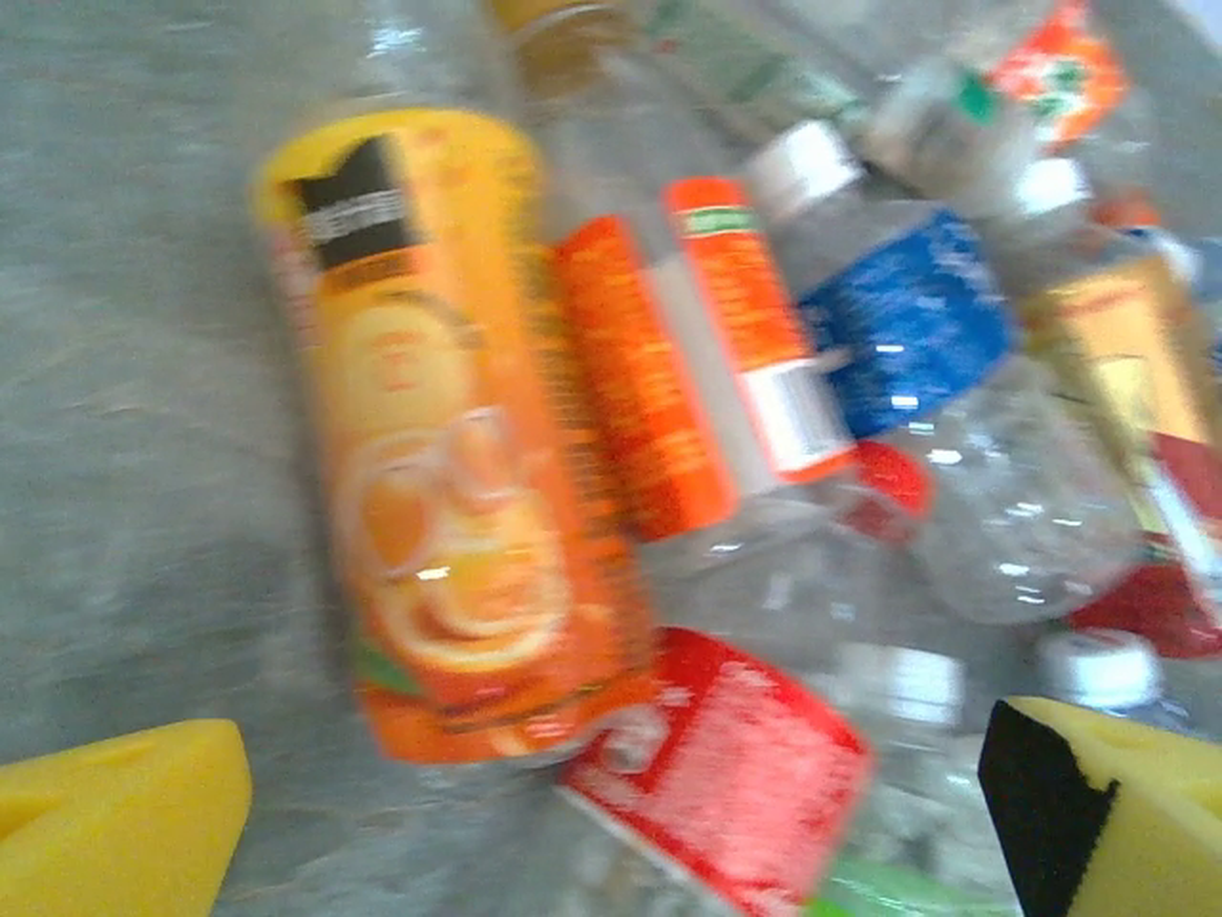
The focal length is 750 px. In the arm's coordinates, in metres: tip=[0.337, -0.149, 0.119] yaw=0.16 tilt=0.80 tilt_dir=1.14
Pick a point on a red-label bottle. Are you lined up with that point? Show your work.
Red-label bottle: at (734, 786)
Spot straight below the gripper: (486, 699)
Error right in the image ≈ 0.054 m
Error up in the image ≈ -0.021 m
Image right, in the arm's axes = (cos(yaw), sin(yaw)) = (cos(0.16), sin(0.16)) = (0.987, 0.159)
Image up, in the arm's axes = (-sin(yaw), cos(yaw)) = (-0.159, 0.987)
Move = error right × image right + error up × image up = 0.054 × (0.987, 0.159) + (-0.021) × (-0.159, 0.987) = (0.057, -0.012) m
Target = tip + move = (0.337, -0.149) + (0.057, -0.012) = (0.394, -0.161) m
Distance to move = √(0.057² + (-0.012)²) = 0.058 m
Lined up (within 0.02 m)? 0.058 ≥ 0.02, so no
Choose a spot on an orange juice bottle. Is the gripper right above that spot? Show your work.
Orange juice bottle: at (449, 537)
Spot straight below the gripper: (486, 699)
Error right in the image ≈ -0.007 m
Error up in the image ≈ 0.028 m
Image right, in the arm's axes = (cos(yaw), sin(yaw)) = (cos(0.16), sin(0.16)) = (0.987, 0.159)
Image up, in the arm's axes = (-sin(yaw), cos(yaw)) = (-0.159, 0.987)
Move = error right × image right + error up × image up = -0.007 × (0.987, 0.159) + 0.028 × (-0.159, 0.987) = (-0.011, 0.027) m
Target = tip + move = (0.337, -0.149) + (-0.011, 0.027) = (0.326, -0.122) m
Distance to move = √((-0.011)² + 0.027²) = 0.029 m
Lined up (within 0.02 m)? 0.029 ≥ 0.02, so no
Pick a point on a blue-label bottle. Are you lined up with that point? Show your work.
Blue-label bottle: at (898, 314)
Spot straight below the gripper: (486, 699)
Error right in the image ≈ 0.116 m
Error up in the image ≈ 0.092 m
Image right, in the arm's axes = (cos(yaw), sin(yaw)) = (cos(0.16), sin(0.16)) = (0.987, 0.159)
Image up, in the arm's axes = (-sin(yaw), cos(yaw)) = (-0.159, 0.987)
Move = error right × image right + error up × image up = 0.116 × (0.987, 0.159) + 0.092 × (-0.159, 0.987) = (0.100, 0.109) m
Target = tip + move = (0.337, -0.149) + (0.100, 0.109) = (0.437, -0.040) m
Distance to move = √(0.100² + 0.109²) = 0.148 m
Lined up (within 0.02 m)? 0.148 ≥ 0.02, so no
